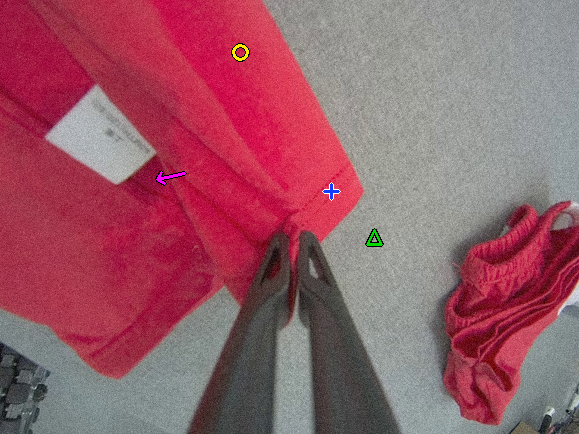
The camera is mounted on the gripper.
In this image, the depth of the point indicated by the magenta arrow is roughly 11.4cm.
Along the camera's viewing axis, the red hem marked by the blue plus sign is 13.2cm out.
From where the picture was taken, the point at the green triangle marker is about 17.3cm away.
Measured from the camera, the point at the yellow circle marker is 10.3cm away.
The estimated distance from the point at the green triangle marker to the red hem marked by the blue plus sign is 5.6cm.
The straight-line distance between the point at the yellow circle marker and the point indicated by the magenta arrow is 5.6cm.
